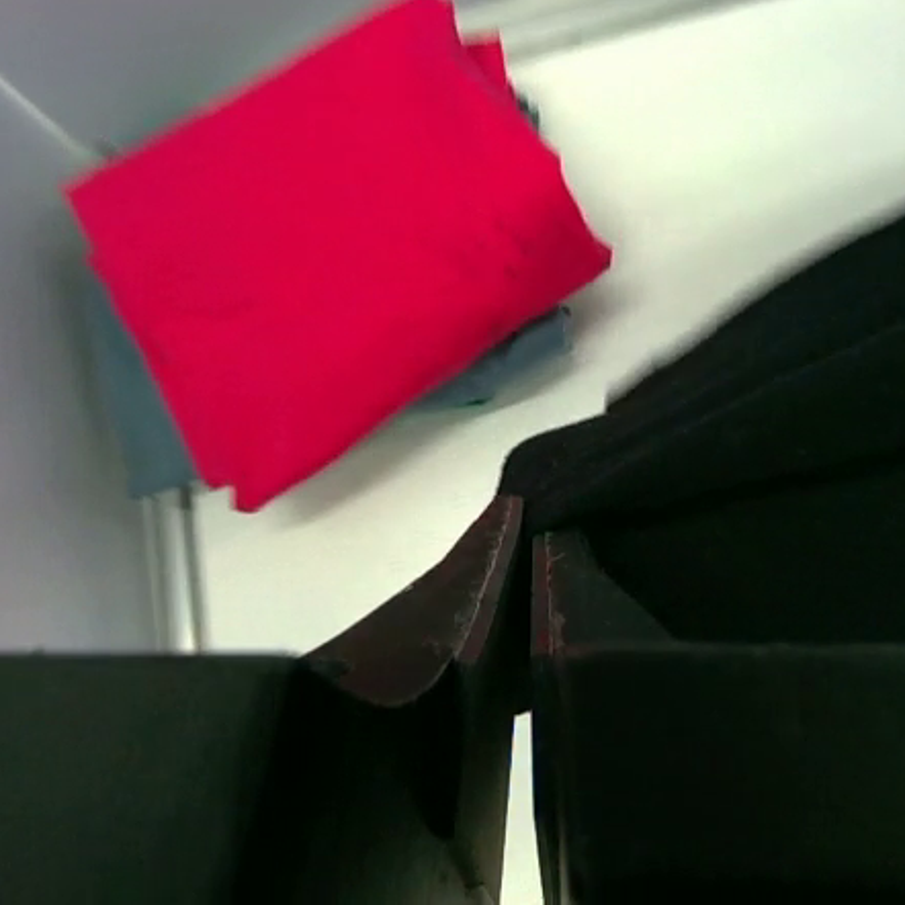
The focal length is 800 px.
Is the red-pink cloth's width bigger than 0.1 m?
Yes
